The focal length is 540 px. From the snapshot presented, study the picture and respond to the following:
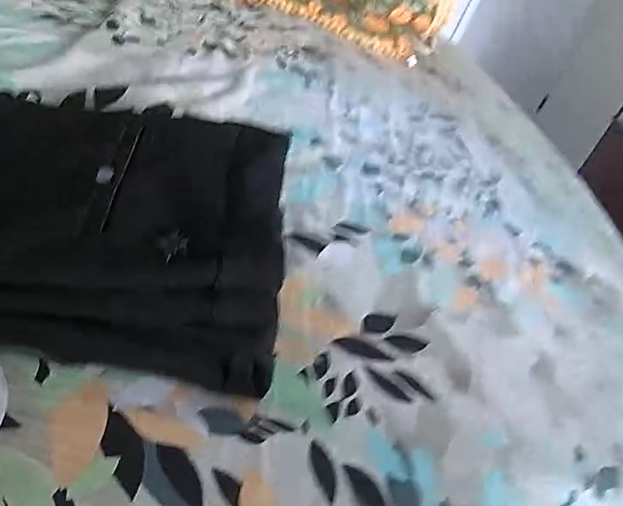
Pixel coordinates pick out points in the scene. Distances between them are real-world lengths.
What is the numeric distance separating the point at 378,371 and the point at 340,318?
47mm

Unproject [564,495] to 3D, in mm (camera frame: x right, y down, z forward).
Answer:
(194, 158, 330)

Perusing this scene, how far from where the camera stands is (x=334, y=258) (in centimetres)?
42.0

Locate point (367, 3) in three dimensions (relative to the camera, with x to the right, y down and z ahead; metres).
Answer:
(0.136, -0.499, 0.993)

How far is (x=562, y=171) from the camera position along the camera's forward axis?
98.5 centimetres

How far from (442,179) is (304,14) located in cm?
55.3

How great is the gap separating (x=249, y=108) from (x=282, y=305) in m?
0.292

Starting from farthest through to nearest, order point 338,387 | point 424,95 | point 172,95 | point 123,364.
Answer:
point 424,95 → point 172,95 → point 338,387 → point 123,364

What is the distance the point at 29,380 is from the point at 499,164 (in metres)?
0.743

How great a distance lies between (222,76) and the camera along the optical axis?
615 millimetres

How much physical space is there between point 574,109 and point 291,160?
115.59 inches

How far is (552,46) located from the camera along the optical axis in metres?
2.841

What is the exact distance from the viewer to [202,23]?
0.780m

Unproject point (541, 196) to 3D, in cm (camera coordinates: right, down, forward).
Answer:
(36.1, -10.0, 78.3)

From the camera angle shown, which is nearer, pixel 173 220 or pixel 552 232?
pixel 173 220

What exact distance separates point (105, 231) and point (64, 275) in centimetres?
3.7

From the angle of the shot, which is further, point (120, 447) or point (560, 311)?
point (560, 311)

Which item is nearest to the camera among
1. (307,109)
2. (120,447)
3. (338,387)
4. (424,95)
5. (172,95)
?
(120,447)

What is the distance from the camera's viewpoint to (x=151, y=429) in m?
0.236

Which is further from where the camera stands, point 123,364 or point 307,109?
point 307,109

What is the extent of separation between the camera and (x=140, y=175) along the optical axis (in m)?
0.310

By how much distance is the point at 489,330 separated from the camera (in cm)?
44.5

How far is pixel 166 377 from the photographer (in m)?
0.264
